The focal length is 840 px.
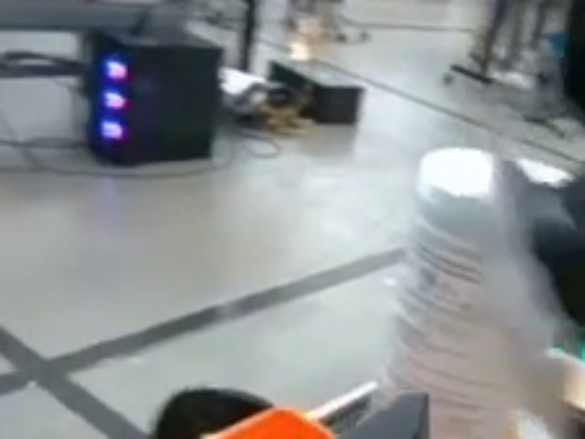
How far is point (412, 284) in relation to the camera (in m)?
0.502

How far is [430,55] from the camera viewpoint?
521.6 centimetres

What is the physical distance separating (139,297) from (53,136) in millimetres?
1372

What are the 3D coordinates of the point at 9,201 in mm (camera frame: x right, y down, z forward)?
(-916, -49, 3112)

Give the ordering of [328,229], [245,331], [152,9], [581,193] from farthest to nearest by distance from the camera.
[152,9]
[328,229]
[245,331]
[581,193]

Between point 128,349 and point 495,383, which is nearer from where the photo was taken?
point 495,383

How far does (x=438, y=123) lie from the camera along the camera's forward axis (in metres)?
5.010

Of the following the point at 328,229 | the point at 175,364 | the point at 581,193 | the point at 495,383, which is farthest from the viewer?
the point at 328,229

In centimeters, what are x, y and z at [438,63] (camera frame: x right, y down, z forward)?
(90.1, -95.6, 521.8)

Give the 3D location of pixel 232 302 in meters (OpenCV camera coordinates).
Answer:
(-0.168, 0.254, 2.627)

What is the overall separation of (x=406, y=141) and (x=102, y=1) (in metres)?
1.740

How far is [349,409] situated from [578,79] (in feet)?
1.350

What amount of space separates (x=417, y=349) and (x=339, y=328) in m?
2.071

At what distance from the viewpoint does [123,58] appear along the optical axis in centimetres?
340.1

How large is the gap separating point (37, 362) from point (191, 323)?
434mm

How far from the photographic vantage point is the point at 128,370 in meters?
2.199

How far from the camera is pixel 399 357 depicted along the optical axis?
517mm

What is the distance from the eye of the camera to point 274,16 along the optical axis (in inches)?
184.58

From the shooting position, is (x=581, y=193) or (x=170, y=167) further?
(x=170, y=167)

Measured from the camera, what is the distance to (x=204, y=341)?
93.89 inches

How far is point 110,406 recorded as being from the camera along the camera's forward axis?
2045 mm

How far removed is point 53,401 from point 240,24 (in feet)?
9.444
